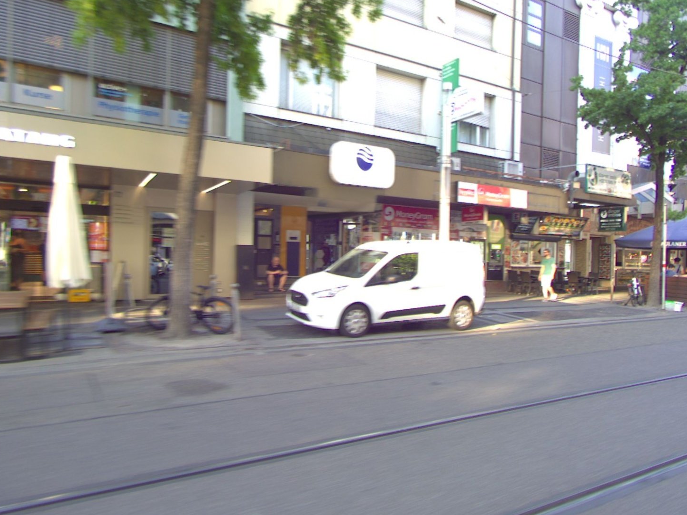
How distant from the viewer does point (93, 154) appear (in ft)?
28.8

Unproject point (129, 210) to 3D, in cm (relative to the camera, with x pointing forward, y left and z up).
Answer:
(1139, 534, 113)

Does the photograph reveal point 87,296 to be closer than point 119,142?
No

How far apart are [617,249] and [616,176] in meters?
5.91

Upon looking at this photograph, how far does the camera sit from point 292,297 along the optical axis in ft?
30.0

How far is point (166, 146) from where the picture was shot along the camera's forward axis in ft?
31.2

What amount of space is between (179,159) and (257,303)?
391 cm

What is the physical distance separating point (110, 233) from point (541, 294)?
13563 millimetres

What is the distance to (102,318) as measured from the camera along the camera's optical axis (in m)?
8.25

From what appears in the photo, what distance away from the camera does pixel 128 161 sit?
9.13 meters

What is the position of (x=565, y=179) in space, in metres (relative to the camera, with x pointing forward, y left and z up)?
(18.92, -8.78, 2.96)

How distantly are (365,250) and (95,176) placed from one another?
698cm

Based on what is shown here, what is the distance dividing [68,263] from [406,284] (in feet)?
19.7

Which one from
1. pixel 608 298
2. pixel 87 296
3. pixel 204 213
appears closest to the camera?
pixel 87 296

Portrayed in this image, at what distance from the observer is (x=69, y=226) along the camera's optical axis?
7108 millimetres

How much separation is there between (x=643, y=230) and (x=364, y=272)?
52.4 ft

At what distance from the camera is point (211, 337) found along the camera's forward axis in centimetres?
804

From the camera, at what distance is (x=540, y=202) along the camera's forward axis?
52.3 ft

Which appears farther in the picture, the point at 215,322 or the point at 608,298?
the point at 608,298

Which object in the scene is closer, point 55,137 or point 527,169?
point 55,137

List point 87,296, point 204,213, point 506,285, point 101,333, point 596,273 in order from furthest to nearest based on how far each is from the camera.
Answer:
1. point 596,273
2. point 506,285
3. point 204,213
4. point 87,296
5. point 101,333

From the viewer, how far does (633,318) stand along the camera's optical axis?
1215 centimetres

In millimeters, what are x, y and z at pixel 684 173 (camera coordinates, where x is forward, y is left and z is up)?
(21275, -14995, 3554)
